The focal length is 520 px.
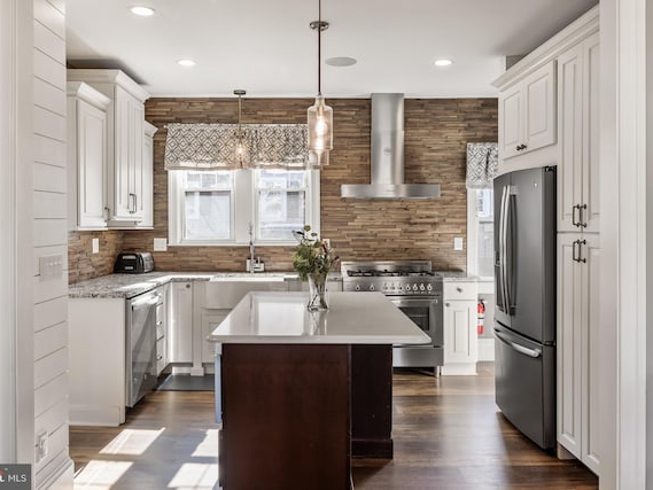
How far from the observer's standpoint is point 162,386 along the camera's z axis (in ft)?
14.4

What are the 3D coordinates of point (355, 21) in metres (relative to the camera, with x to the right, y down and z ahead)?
(0.18, -1.41, 3.29)

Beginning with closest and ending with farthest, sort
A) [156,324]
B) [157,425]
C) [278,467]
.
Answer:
[278,467], [157,425], [156,324]

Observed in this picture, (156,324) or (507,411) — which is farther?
(156,324)

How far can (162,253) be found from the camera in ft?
17.0

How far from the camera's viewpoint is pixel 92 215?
3.69 m

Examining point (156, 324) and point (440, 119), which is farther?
point (440, 119)

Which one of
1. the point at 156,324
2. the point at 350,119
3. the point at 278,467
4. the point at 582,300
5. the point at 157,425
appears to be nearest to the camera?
the point at 278,467

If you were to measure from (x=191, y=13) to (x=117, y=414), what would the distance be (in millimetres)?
2636

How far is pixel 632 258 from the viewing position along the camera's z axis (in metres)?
1.82

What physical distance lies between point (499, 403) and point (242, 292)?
2.27m

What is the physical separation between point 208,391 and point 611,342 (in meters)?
3.19

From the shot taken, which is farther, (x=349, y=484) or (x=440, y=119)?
(x=440, y=119)

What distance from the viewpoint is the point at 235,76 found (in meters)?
4.47

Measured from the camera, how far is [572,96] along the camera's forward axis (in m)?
2.86

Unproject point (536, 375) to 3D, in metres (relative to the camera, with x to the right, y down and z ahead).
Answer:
(1.25, 0.78, 3.13)

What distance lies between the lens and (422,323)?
15.5 feet

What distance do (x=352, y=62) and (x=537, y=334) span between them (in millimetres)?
2435

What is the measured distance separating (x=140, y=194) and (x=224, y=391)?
2.86 m

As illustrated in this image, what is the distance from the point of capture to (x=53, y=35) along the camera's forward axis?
2367 millimetres

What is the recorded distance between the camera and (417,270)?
5.16m

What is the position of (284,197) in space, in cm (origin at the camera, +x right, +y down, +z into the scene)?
(-43, -48, 528)

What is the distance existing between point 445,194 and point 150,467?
12.0ft
